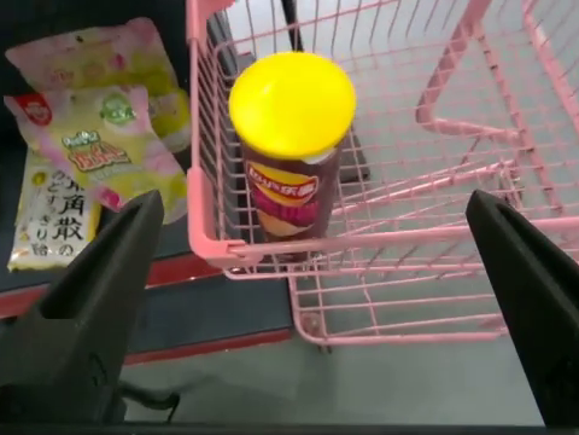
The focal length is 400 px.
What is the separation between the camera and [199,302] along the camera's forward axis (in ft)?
2.995

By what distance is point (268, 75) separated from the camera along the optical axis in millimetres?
225

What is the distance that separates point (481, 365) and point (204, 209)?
0.835 m

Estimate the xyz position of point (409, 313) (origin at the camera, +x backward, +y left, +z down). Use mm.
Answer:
(-916, -274, 222)

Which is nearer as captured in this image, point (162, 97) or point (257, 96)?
point (257, 96)

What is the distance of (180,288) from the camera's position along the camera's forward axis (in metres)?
0.934

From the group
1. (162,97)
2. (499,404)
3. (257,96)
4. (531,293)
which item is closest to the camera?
(531,293)

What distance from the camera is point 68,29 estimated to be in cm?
43.8

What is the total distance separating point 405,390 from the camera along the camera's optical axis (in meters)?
0.884

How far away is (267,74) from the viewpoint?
0.738 ft

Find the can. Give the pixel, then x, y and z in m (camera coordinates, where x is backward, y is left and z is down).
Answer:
(291, 145), at (-0.209, 0.000, -0.038)

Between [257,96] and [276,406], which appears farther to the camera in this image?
[276,406]

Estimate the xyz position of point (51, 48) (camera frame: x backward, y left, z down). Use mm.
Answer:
(-438, 271, -191)

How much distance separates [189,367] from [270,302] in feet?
0.920

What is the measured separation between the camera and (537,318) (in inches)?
3.50

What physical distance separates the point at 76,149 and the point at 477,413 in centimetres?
91.2

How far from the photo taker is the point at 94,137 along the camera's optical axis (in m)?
0.423

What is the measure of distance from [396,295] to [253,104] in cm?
82.0
